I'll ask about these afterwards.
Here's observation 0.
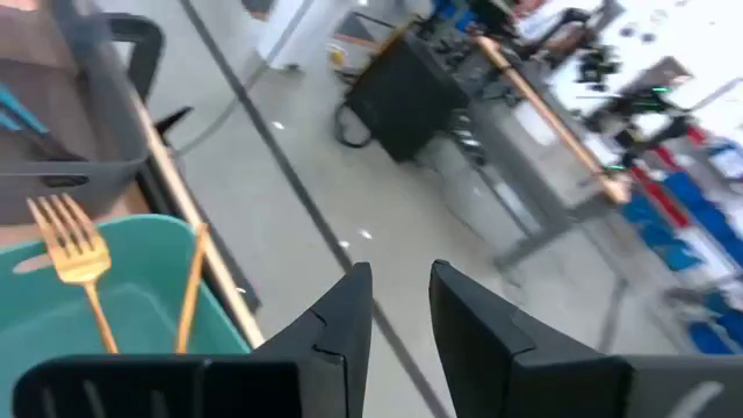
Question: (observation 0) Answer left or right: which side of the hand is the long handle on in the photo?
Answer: left

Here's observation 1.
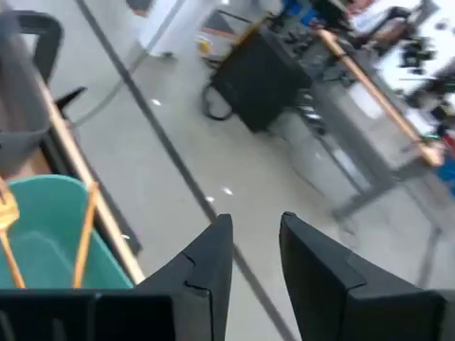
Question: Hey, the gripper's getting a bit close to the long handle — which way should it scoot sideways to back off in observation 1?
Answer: right

